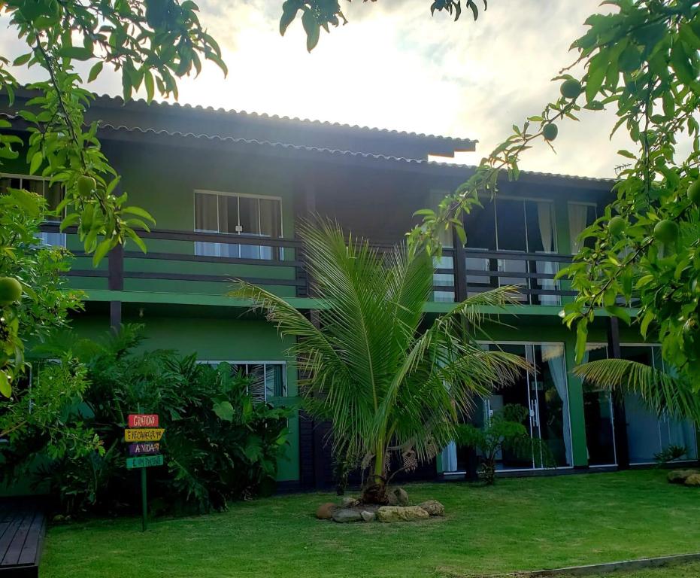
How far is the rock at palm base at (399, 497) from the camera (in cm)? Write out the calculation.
Endpoints: (386, 497), (409, 497)
Actual span ≈ 27.6 cm
Apparent span = 409 - 386 = 23 px
Focal length ≈ 770 px
Depth = focal length · actual span / apparent span = 770 · 27.6 / 23 = 924.0 cm
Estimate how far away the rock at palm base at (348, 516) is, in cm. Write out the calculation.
Endpoints: (331, 516), (360, 515)
Actual span ≈ 33.1 cm
Apparent span = √((360 - 331)² + (516 - 515)²) = 29 px
Depth = focal length · actual span / apparent span = 770 · 33.1 / 29 = 878.9 cm
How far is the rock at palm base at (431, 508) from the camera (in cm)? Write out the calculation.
Endpoints: (419, 506), (444, 506)
Actual span ≈ 30.5 cm
Apparent span = 444 - 419 = 25 px
Depth = focal length · actual span / apparent span = 770 · 30.5 / 25 = 939.4 cm
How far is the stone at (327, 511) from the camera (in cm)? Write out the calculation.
Endpoints: (315, 511), (335, 510)
Actual span ≈ 22.8 cm
Apparent span = √((335 - 315)² + (511 - 510)²) = 20 px
Depth = focal length · actual span / apparent span = 770 · 22.8 / 20 = 877.8 cm
